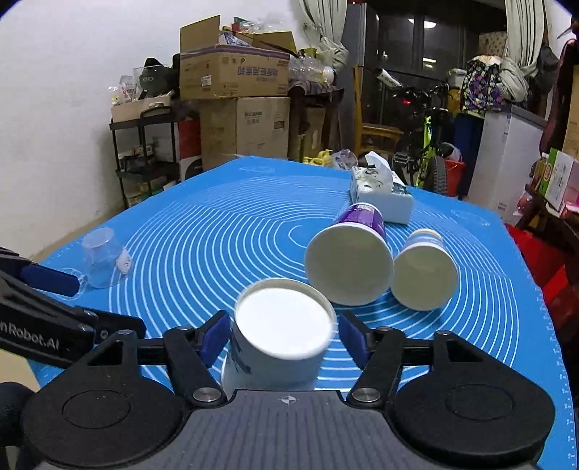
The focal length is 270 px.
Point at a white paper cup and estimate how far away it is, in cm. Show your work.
Location: (285, 336)
Endpoints: (232, 331), (327, 348)
Size in the image = sqrt((327 - 232)^2 + (348 - 331)^2) = 97 px
Physical size ≈ 4.3 cm
Distance from the camera = focal length * physical size / size in the image = 270 * 4.3 / 97 = 12.0 cm
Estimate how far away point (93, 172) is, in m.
1.058
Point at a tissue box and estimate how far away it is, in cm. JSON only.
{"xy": [380, 194], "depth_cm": 38.1}
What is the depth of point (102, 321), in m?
0.107
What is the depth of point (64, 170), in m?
0.906
